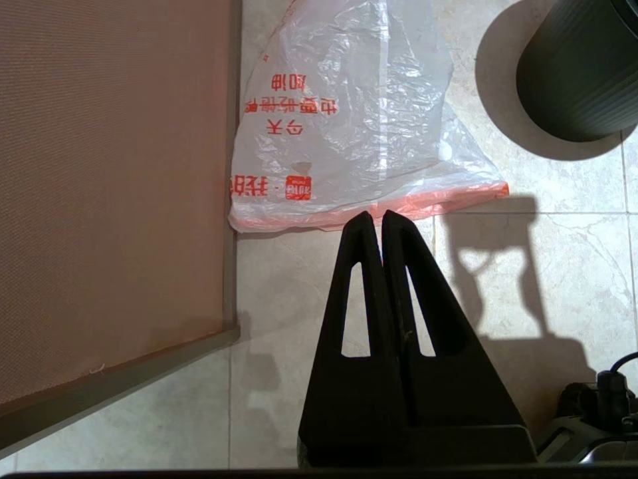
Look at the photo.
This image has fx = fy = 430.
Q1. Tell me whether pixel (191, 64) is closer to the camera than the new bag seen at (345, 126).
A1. yes

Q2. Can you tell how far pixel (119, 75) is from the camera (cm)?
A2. 33.2 cm

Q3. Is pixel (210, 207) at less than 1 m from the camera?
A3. yes

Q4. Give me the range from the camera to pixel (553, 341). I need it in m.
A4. 0.638 m

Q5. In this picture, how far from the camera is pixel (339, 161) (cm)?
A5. 58.7 cm

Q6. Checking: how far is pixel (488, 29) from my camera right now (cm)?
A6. 70.3 cm

